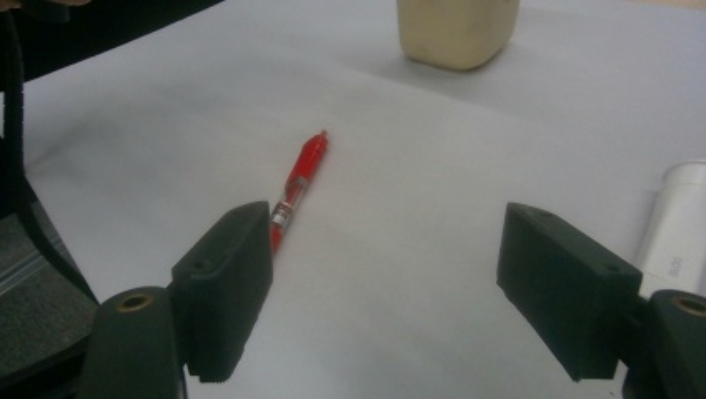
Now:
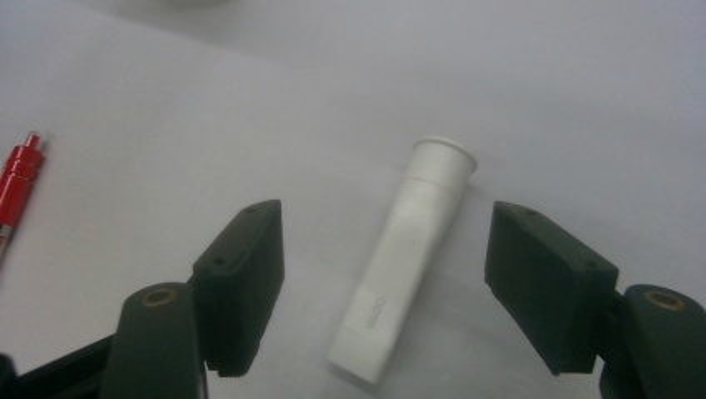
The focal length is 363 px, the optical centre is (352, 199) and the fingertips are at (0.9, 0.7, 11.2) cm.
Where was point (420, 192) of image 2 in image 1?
[696, 192]
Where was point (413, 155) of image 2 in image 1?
[674, 174]
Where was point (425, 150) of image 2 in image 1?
[690, 167]
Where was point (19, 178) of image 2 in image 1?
[316, 154]
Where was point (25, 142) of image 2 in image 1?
[320, 133]
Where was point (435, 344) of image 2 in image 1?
out of view
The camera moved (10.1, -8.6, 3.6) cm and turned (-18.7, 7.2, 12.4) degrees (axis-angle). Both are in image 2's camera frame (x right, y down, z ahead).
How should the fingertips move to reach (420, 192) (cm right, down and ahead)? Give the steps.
In image 1: (696, 192)
Lens distortion: small
Corrected for the turn = (696, 192) rotated by (18.7, -7.2, -12.4) degrees = (623, 6)
Disparity in x = 623 - 420 = 203 px
Pixels from centre = 623 - 352 = 271 px
Depth = (focal length * move right - pixels from centre * move ahead) / disparity = (363 * 10.1 - 271 * 3.6) / 203 = (3666.3 - 975.6) / 203 = 2690.7 / 203 = 13.3 cm
Right of the camera = (x - centre x) * depth / focal length = (420 - 352) * 13.3 / 363 = 2.5 cm
Down from the camera = (y - centre y) * depth / focal length = (192 - 199) * 13.3 / 363 = -0.3 cm
Offset = (right, down, depth) - fingertips = (2.5, -0.3, 13.3) - (0.9, 0.7, 11.2) = (1.6, -1.0, 2.1) cm
Between the fingers? no
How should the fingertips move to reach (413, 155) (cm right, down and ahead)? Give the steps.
In image 1: (674, 174)
Lens distortion: small
Corrected for the turn = (674, 174) rotated by (18.7, -7.2, -12.4) degrees = (604, -10)
Disparity in x = 604 - 413 = 191 px
Pixels from centre = 604 - 352 = 252 px
Depth = (focal length * move right - pixels from centre * move ahead) / disparity = (363 * 10.1 - 252 * 3.6) / 191 = (3666.3 - 907.2) / 191 = 2759.1 / 191 = 14.4 cm
Right of the camera = (x - centre x) * depth / focal length = (413 - 352) * 14.4 / 363 = 2.4 cm
Down from the camera = (y - centre y) * depth / focal length = (155 - 199) * 14.4 / 363 = -1.7 cm
Offset = (right, down, depth) - fingertips = (2.4, -1.7, 14.4) - (0.9, 0.7, 11.2) = (1.5, -2.4, 3.2) cm
Between the fingers? no
